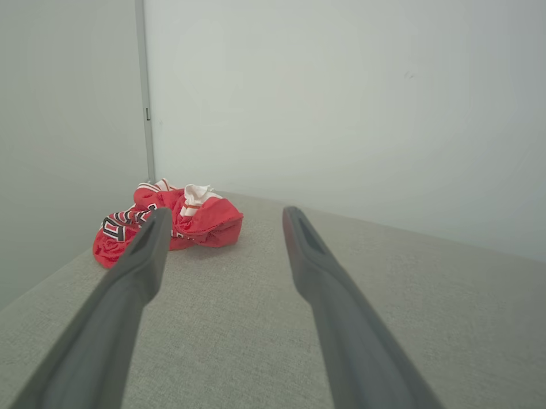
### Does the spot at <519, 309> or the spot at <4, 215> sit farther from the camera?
Of the pair the spot at <519, 309> and the spot at <4, 215>, the one farther out is the spot at <4, 215>.

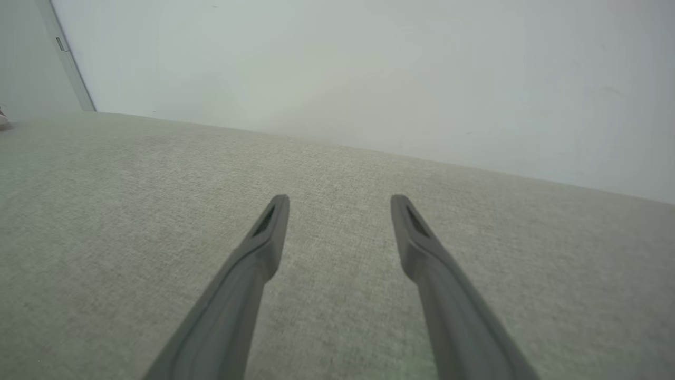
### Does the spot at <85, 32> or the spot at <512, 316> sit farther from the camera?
Of the pair the spot at <85, 32> and the spot at <512, 316>, the one farther out is the spot at <85, 32>.

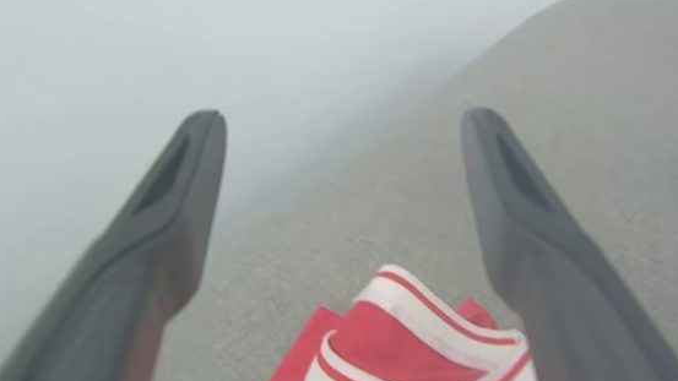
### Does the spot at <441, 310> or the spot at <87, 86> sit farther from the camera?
Of the pair the spot at <441, 310> and the spot at <87, 86>, the one farther out is the spot at <87, 86>.

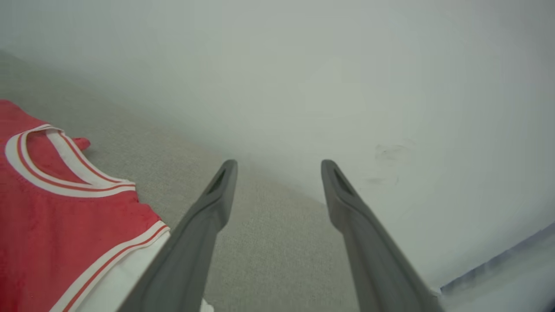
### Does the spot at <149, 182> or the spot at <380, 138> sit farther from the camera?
Of the pair the spot at <149, 182> and the spot at <380, 138>, the one farther out is the spot at <380, 138>.

